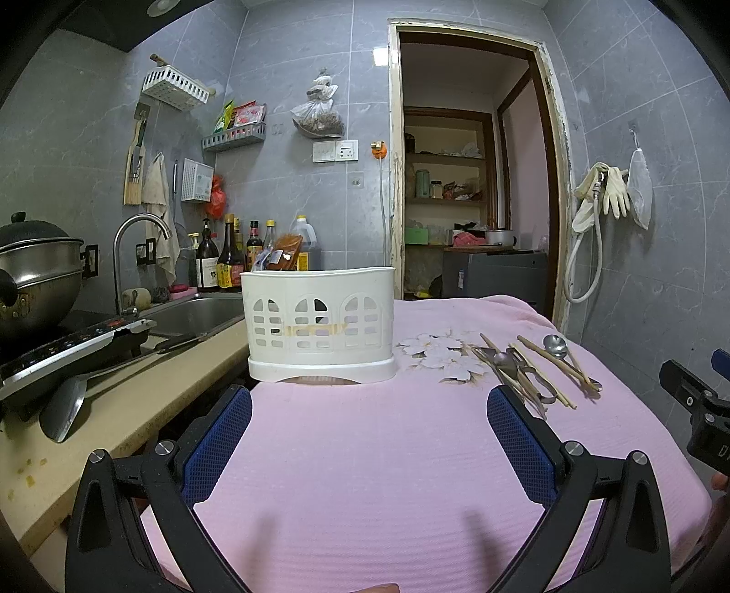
The metal spoon at (555, 345) and the point at (354, 255) sit about 78 cm from each other.
From the viewpoint of this photo, the white slotted utensil holder at (320, 319) is 30 cm away.
The counter at (137, 397) is at a depth of 23 cm.
Measured from the camera, the pink cloth at (365, 456) is 20 cm away.
The picture puts the sink at (196, 315) at a depth of 79 cm.
From the counter at (137, 397) to the pink cloth at (365, 456) it is 27 cm.
